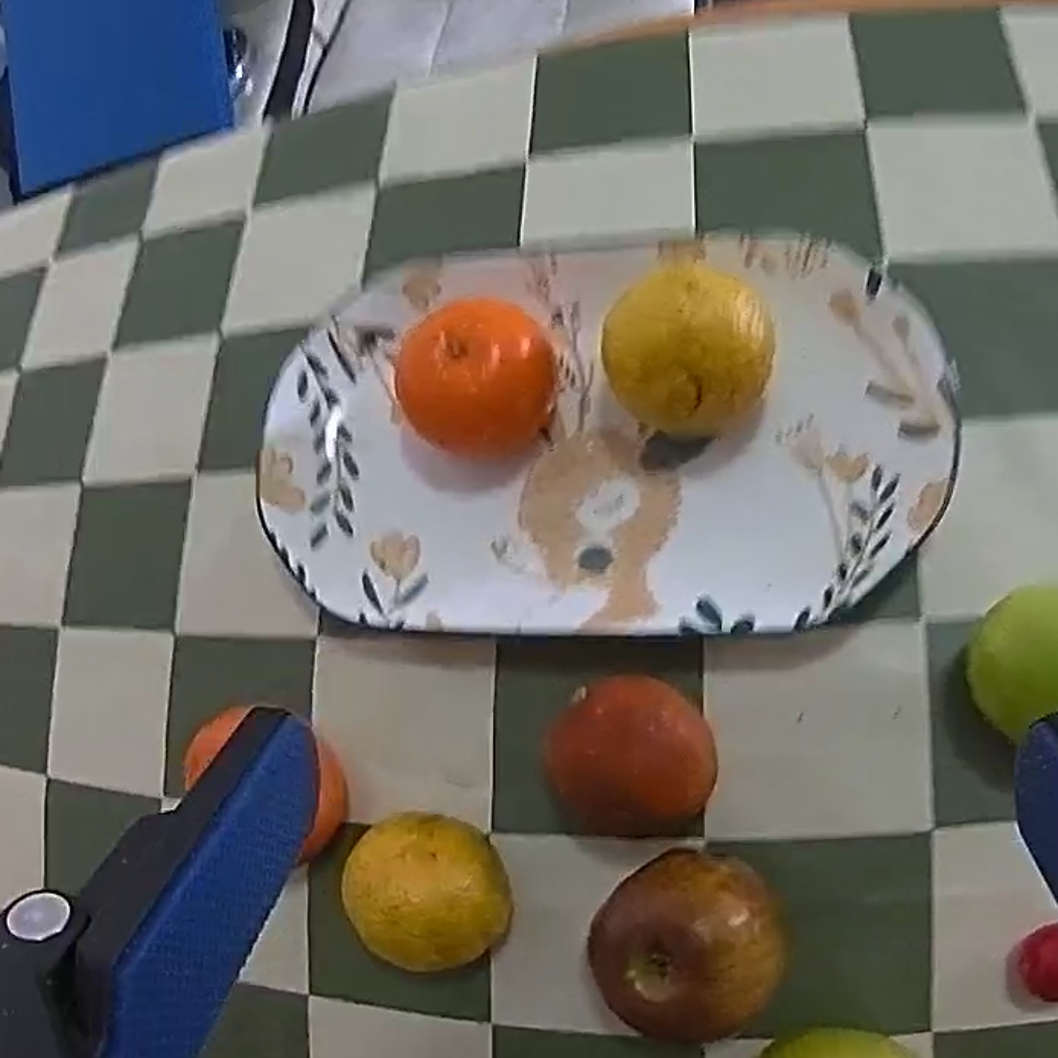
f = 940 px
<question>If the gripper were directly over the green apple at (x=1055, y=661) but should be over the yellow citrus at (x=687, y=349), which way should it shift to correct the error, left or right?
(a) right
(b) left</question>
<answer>(b)</answer>
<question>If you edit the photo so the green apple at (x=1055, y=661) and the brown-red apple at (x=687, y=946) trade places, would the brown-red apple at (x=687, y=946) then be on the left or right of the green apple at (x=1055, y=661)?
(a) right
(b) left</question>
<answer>(a)</answer>
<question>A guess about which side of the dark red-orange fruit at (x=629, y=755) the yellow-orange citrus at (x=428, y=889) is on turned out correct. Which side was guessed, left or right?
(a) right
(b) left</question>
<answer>(b)</answer>
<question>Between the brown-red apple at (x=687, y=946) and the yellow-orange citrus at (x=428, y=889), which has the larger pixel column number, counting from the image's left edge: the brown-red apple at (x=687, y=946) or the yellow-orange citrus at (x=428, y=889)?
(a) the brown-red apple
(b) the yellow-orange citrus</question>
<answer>(a)</answer>
